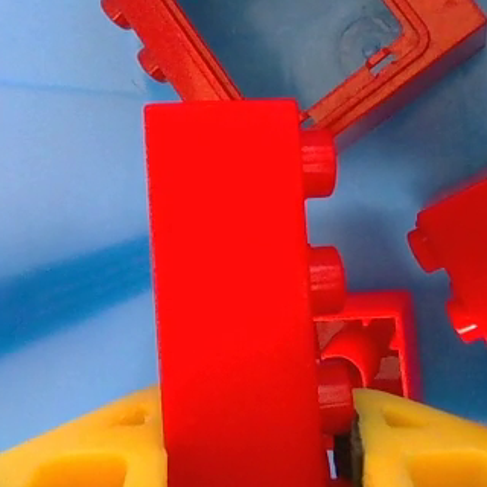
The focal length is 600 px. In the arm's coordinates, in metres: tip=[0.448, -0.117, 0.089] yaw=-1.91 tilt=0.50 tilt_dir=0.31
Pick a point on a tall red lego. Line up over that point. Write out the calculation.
Tall red lego: at (233, 317)
Going straight down, the gripper lands at: (267, 422)
Error right in the image ≈ 0.002 m
Error up in the image ≈ 0.023 m
Image right, in the arm's axes = (cos(yaw), sin(yaw)) = (cos(-1.91), sin(-1.91)) = (-0.333, -0.943)
Image up, in the arm's axes = (-sin(yaw), cos(yaw)) = (0.943, -0.333)
Move = error right · image right + error up · image up = 0.002 · (-0.333, -0.943) + 0.023 · (0.943, -0.333) = (0.021, -0.010) m
Target = tip + move = (0.448, -0.117) + (0.021, -0.010) = (0.469, -0.127) m
Length of the move = √(0.021² + (-0.010)²) = 0.023 m
Lined up to begin with (within 0.02 m)? 0.023 ≥ 0.02, so no
